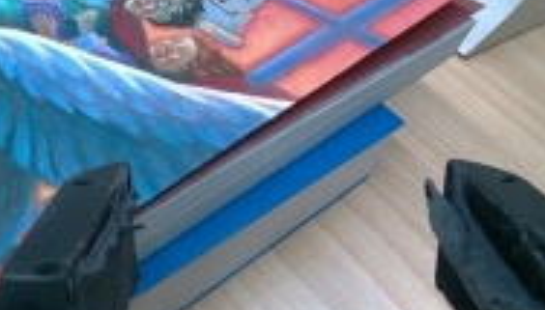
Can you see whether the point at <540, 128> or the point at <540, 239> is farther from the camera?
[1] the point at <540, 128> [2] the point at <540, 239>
[1]
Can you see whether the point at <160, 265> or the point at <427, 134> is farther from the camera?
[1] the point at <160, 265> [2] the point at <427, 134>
[2]
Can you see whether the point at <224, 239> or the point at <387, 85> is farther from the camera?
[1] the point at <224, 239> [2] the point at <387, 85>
[2]
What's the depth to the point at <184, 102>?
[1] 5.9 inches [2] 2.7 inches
[1]
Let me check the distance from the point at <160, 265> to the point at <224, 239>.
0.7 inches
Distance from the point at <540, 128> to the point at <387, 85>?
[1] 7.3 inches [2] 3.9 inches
[2]
